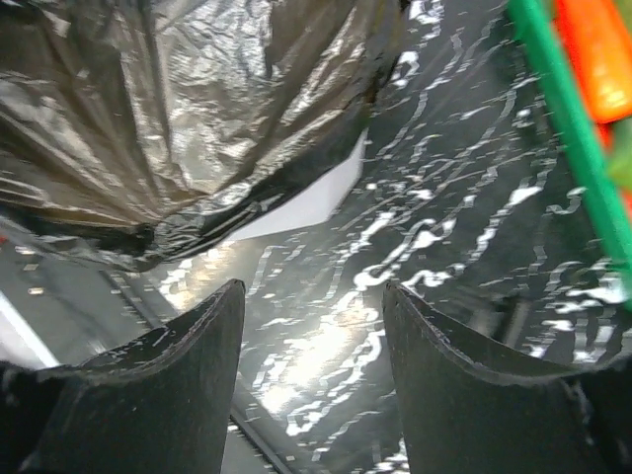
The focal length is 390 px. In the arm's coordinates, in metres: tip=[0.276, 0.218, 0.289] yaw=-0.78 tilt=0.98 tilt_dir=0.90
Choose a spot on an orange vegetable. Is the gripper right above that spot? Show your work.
Orange vegetable: at (593, 34)
Where the gripper would land: (361, 285)
Gap right in the picture ≈ 0.205 m
Gap up in the picture ≈ 0.210 m
Picture right, in the arm's axes = (cos(yaw), sin(yaw)) = (cos(-0.78), sin(-0.78)) = (0.711, -0.703)
Picture up, in the arm's axes = (-sin(yaw), cos(yaw)) = (0.703, 0.711)
Move = gap right · picture right + gap up · picture up = 0.205 · (0.711, -0.703) + 0.210 · (0.703, 0.711) = (0.293, 0.005) m
Goal = tip + move = (0.276, 0.218) + (0.293, 0.005) = (0.569, 0.223) m
Distance to move = √(0.293² + 0.005²) = 0.293 m
Lined up (within 0.02 m)? 0.293 ≥ 0.02, so no
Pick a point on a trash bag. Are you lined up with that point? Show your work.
Trash bag: at (163, 122)
Where the gripper would land: (361, 285)
Gap right in the picture ≈ -0.065 m
Gap up in the picture ≈ 0.072 m
Picture right, in the arm's axes = (cos(yaw), sin(yaw)) = (cos(-0.78), sin(-0.78)) = (0.711, -0.703)
Picture up, in the arm's axes = (-sin(yaw), cos(yaw)) = (0.703, 0.711)
Move = gap right · picture right + gap up · picture up = -0.065 · (0.711, -0.703) + 0.072 · (0.703, 0.711) = (0.004, 0.097) m
Goal = tip + move = (0.276, 0.218) + (0.004, 0.097) = (0.280, 0.315) m
Distance to move = √(0.004² + 0.097²) = 0.097 m
Lined up (within 0.02 m)? 0.097 ≥ 0.02, so no
